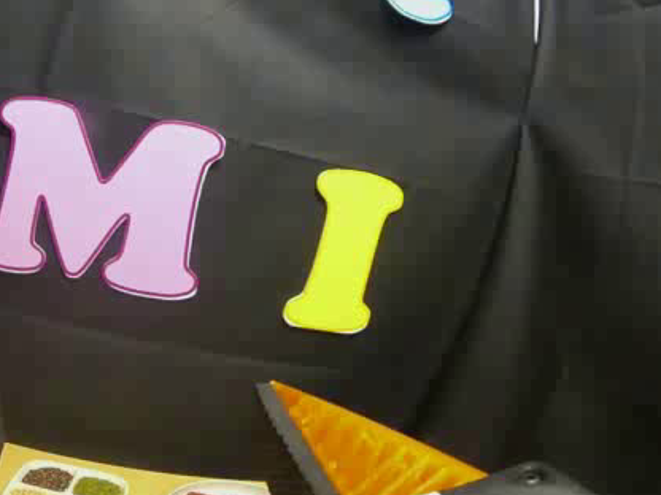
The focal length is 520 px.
<question>Is it the case that point 162,438 is closer to the camera than point 520,224? Reply YES or NO.</question>
<answer>YES</answer>
<question>What's the length of the vector from point 548,283 to point 396,24? (Unit: inches) Round it.</question>
<answer>24 in</answer>
<question>Tell me the distance from the viewpoint to point 548,283. (Unit: inches) Round it.</question>
<answer>38 in</answer>
